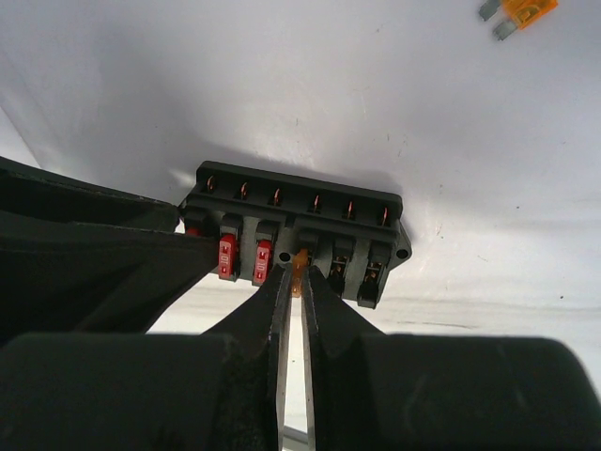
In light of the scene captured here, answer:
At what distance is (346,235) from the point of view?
0.15 metres

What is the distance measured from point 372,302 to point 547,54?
117mm

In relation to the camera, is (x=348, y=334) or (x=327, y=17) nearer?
(x=348, y=334)

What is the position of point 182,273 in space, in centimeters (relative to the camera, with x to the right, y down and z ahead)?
(-4.8, 1.8, 14.7)

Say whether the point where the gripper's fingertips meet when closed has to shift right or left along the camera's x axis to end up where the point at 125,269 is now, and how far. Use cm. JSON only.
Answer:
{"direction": "left", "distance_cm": 5.5}

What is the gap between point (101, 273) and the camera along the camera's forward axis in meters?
0.12

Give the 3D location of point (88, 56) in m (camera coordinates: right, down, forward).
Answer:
(-0.093, -0.074, 0.158)

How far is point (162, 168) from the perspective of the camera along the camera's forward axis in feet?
0.60

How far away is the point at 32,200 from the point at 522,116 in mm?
190

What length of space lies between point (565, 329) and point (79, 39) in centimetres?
27.5

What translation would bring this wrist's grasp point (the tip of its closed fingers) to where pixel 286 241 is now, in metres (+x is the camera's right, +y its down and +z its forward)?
(-0.001, -0.012, 0.010)

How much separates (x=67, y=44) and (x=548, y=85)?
0.20 meters

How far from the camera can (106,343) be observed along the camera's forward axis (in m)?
0.03

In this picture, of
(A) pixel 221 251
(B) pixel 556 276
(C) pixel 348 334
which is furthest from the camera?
(B) pixel 556 276

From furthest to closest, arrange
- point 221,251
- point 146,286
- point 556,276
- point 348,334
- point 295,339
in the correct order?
point 295,339 > point 556,276 > point 221,251 > point 146,286 > point 348,334

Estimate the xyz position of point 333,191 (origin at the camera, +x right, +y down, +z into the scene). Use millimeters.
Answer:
(14, -16, 163)

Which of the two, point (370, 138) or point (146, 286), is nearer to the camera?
point (146, 286)

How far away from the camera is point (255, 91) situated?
156 mm

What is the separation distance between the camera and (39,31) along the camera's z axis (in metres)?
0.15

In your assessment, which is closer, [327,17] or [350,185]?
[327,17]

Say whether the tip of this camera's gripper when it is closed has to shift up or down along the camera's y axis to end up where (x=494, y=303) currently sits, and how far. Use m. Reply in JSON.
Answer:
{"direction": "down", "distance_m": 0.022}

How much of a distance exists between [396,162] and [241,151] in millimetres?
70

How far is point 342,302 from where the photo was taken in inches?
3.97

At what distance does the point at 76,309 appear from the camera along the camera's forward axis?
11.7cm

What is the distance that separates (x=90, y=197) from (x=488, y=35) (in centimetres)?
16.4

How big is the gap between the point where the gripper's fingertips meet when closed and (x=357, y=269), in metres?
0.03

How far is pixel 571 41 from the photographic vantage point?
0.429 feet
